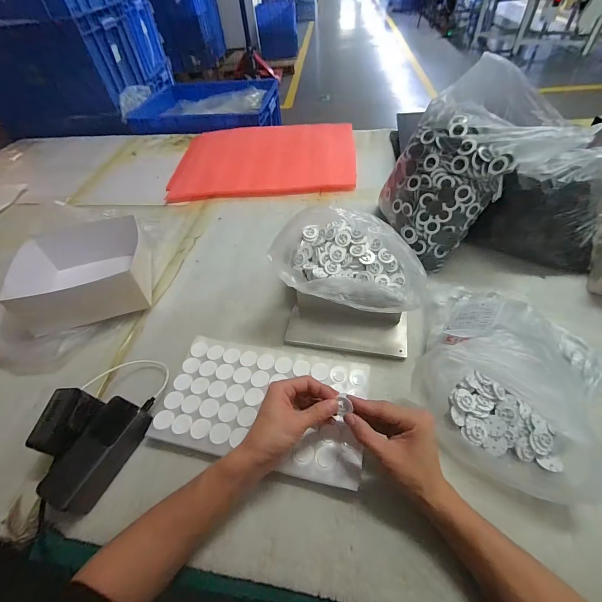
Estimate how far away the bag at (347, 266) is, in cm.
48.1
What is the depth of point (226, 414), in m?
0.43
